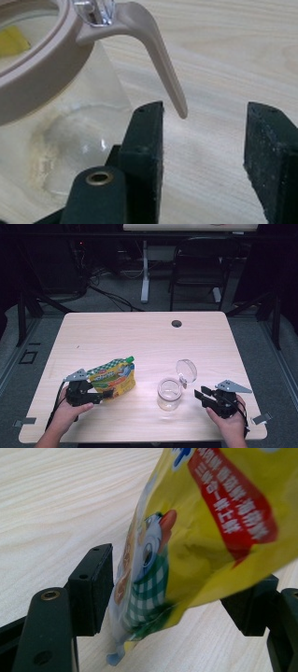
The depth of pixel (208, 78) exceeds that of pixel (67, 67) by nine centimetres.
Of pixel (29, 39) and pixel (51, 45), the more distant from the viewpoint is pixel (29, 39).
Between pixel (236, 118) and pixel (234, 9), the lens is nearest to pixel (236, 118).
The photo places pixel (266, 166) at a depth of eight centimetres.
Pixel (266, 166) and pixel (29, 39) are fourteen centimetres apart.
